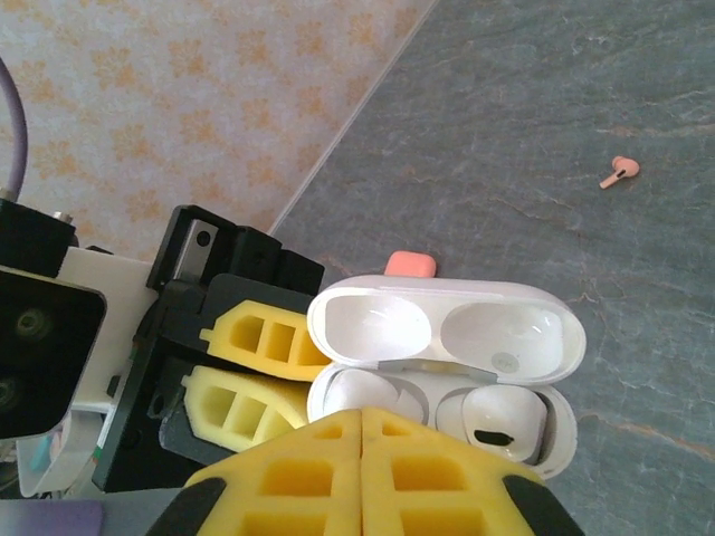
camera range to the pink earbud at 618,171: 0.373 m.
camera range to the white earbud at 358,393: 0.100 m.
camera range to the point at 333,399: 0.101 m.
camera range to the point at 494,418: 0.091 m.
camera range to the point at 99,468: 0.138 m.
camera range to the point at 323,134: 0.763 m.
